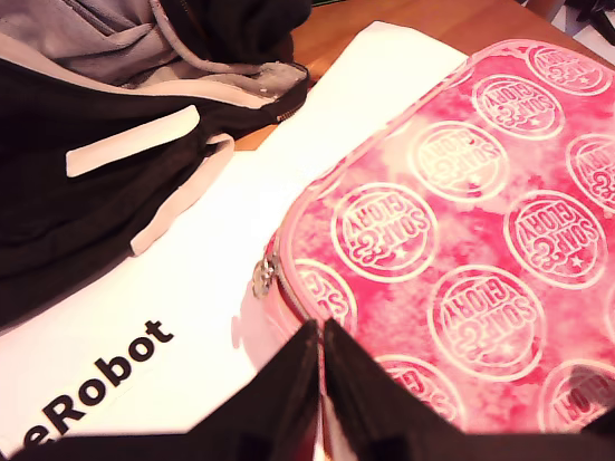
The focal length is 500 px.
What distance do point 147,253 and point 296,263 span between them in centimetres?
14.6

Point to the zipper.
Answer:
[271, 256]

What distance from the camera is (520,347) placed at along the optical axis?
23.7cm

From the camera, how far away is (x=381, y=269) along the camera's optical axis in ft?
0.824

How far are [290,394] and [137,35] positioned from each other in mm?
357

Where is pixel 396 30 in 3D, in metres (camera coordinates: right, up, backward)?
(0.087, 0.194, -0.491)

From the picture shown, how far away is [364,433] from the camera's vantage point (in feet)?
0.262

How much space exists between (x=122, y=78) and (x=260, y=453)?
0.386 metres

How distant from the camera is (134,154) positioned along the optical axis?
1.249 ft

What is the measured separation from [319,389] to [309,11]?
1.181ft

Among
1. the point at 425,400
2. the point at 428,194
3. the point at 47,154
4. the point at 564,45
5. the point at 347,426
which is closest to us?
the point at 347,426

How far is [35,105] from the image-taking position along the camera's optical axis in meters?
0.342

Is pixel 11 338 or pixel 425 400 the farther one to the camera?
pixel 11 338

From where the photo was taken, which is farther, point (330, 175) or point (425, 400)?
point (330, 175)

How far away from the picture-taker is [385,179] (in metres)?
0.278

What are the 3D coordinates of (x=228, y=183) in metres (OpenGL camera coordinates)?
(-0.061, 0.036, -0.385)

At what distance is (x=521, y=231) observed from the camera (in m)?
0.268

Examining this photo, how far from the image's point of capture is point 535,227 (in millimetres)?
270
